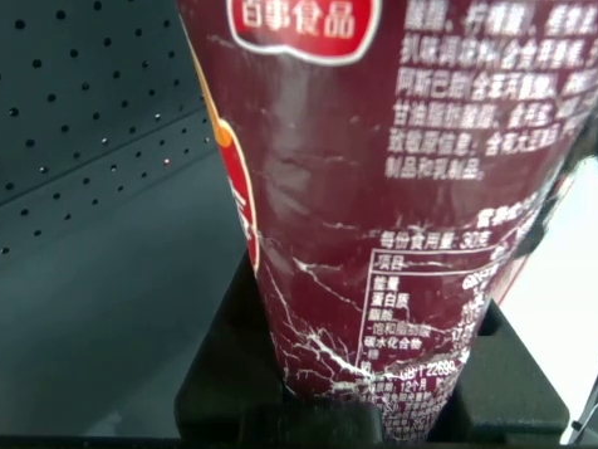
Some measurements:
<question>In this picture, how far from the camera is the shelf at (60,312)?
A) 49.6 centimeters B) 19.6 centimeters C) 12.4 centimeters D) 31.2 centimeters</question>
<answer>D</answer>
<question>need distance the spot at pixel (10,59) to the shelf at (60,312)
A) 9.5 centimeters B) 17.5 centimeters</question>
<answer>B</answer>
<question>what depth is the spot at pixel (6,266) at
A) 20.2 centimeters B) 32.6 centimeters</question>
<answer>B</answer>
<question>Which is the closer of the two, the spot at pixel (10,59) or the spot at pixel (155,283)?
A) the spot at pixel (10,59) B) the spot at pixel (155,283)</question>
<answer>A</answer>
<question>The spot at pixel (176,359) closer than the spot at pixel (141,160)?
A) No B) Yes</question>
<answer>B</answer>
